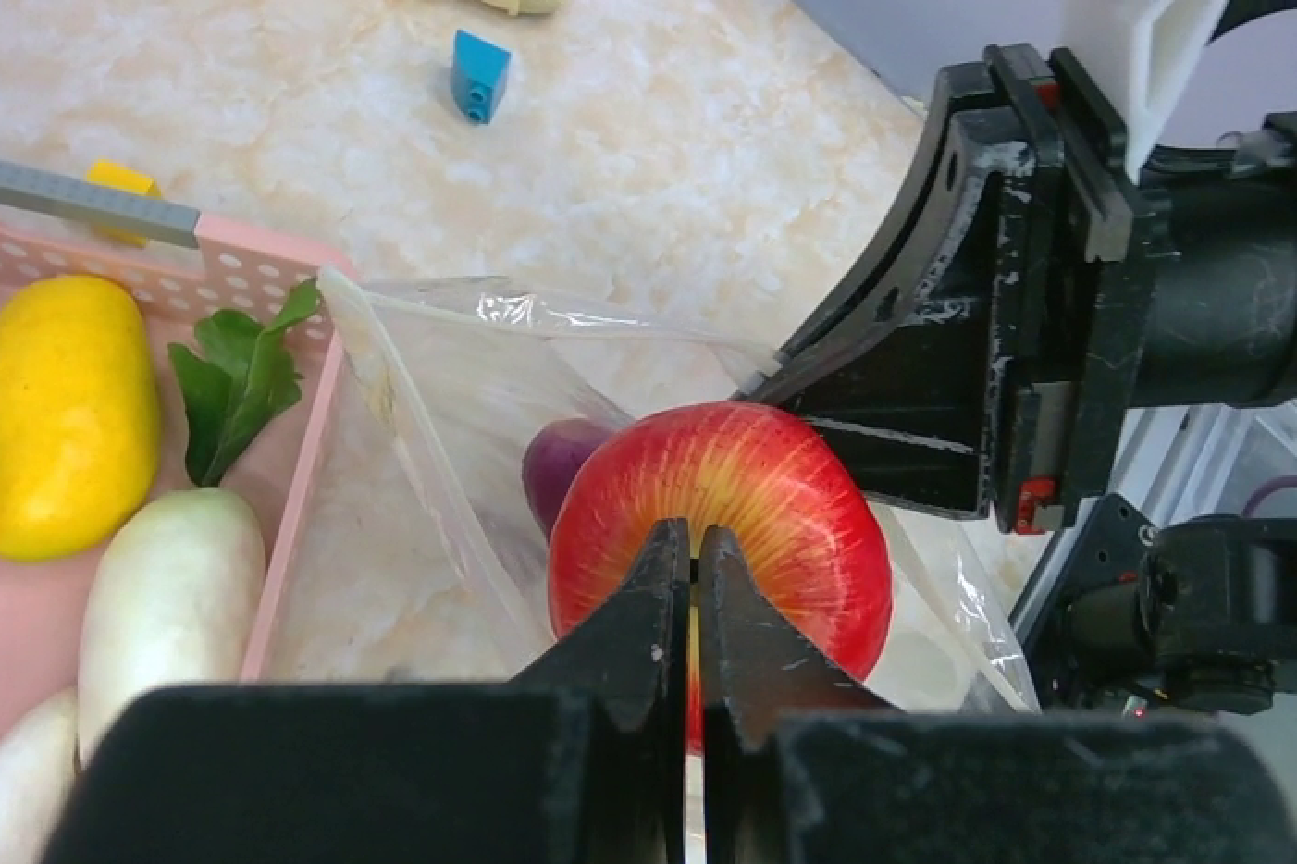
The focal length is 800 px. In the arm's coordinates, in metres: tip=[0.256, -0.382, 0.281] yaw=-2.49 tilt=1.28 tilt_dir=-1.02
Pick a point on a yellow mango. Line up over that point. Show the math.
Yellow mango: at (60, 417)
Going straight down, the gripper lands at: (522, 686)
Offset right in the picture ≈ -0.189 m
Offset up in the picture ≈ 0.087 m
Picture right, in the arm's axes = (cos(yaw), sin(yaw)) = (cos(-2.49), sin(-2.49)) = (-0.795, -0.606)
Picture up, in the arm's axes = (-sin(yaw), cos(yaw)) = (0.606, -0.795)
Move = offset right × picture right + offset up × picture up = -0.189 × (-0.795, -0.606) + 0.087 × (0.606, -0.795) = (0.203, 0.045) m
Target = tip + move = (0.256, -0.382) + (0.203, 0.045) = (0.459, -0.337) m
Length of the move = √(0.203² + 0.045²) = 0.208 m
Lined up to begin with (within 0.02 m)? 0.208 ≥ 0.02, so no
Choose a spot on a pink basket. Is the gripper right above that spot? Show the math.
Pink basket: at (256, 283)
Going straight down, the gripper lands at: (522, 686)
Offset right in the picture ≈ -0.133 m
Offset up in the picture ≈ 0.155 m
Picture right, in the arm's axes = (cos(yaw), sin(yaw)) = (cos(-2.49), sin(-2.49)) = (-0.795, -0.606)
Picture up, in the arm's axes = (-sin(yaw), cos(yaw)) = (0.606, -0.795)
Move = offset right × picture right + offset up × picture up = -0.133 × (-0.795, -0.606) + 0.155 × (0.606, -0.795) = (0.200, -0.043) m
Target = tip + move = (0.256, -0.382) + (0.200, -0.043) = (0.456, -0.425) m
Length of the move = √(0.200² + (-0.043)²) = 0.205 m
Lined up (within 0.02 m)? 0.205 ≥ 0.02, so no
